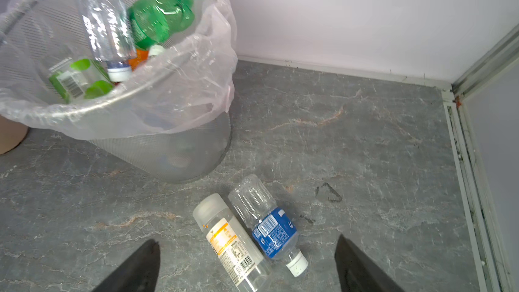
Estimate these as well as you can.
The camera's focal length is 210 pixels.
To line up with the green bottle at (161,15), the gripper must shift left.
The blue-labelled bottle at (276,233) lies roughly 25.0 cm from the fingertips.
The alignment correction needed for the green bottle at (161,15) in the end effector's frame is 12.1 cm left and 9.6 cm up.
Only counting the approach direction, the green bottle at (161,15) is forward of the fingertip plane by 27.9 cm.
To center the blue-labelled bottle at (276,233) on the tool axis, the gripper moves 4.7 cm right and 18.8 cm down.
